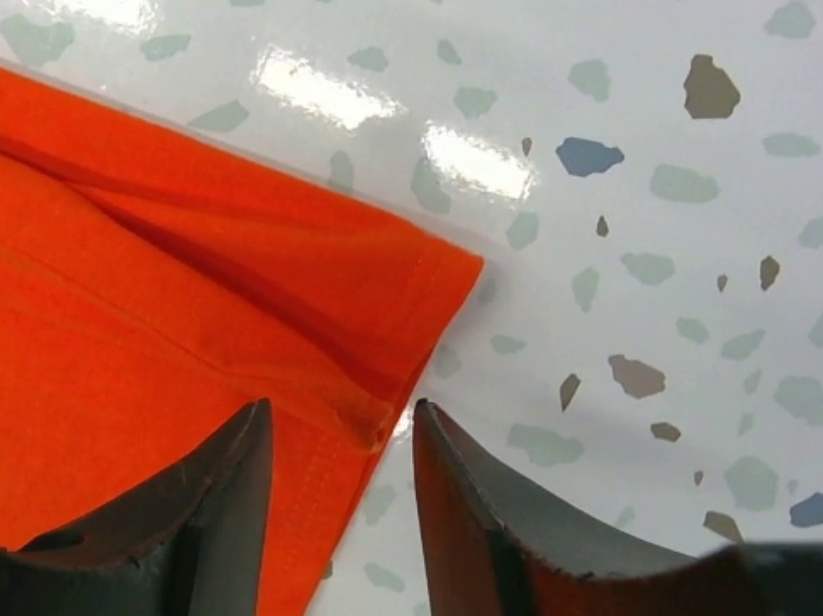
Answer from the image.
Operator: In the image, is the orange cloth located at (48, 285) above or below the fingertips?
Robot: above
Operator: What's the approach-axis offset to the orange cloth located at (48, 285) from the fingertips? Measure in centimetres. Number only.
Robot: 6.1
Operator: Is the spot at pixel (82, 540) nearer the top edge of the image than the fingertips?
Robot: no
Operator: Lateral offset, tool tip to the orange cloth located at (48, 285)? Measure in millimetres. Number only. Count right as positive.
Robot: -90
